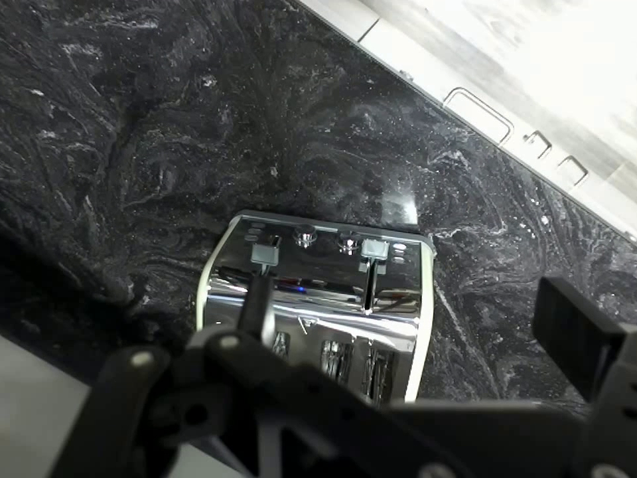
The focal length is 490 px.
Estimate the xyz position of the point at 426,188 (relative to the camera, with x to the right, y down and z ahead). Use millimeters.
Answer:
(136, -64, 612)

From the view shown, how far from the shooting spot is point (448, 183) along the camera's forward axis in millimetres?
606

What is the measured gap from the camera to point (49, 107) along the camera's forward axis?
0.642 m

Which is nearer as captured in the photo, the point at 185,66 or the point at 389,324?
the point at 389,324

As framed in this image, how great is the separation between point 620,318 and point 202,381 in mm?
707

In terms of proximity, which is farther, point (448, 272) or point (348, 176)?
point (448, 272)

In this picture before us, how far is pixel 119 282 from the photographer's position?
0.757 m

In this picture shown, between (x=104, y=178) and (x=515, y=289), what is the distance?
587 millimetres

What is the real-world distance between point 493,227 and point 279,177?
0.927ft

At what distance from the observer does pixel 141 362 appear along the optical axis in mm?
104

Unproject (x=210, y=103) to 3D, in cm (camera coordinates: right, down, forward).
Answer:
(-13.4, -16.8, 60.2)

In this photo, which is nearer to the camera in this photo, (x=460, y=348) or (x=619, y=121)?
(x=619, y=121)

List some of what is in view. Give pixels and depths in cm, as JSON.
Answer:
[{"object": "dark marbled countertop", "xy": [148, 153], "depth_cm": 64.7}, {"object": "cream-sided chrome toaster", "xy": [320, 293], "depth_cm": 55.8}]

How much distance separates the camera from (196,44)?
0.574 meters

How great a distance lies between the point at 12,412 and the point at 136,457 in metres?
0.710

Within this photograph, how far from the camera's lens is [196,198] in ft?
2.186

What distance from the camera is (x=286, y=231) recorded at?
2.006 feet

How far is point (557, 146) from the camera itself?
22.56 inches
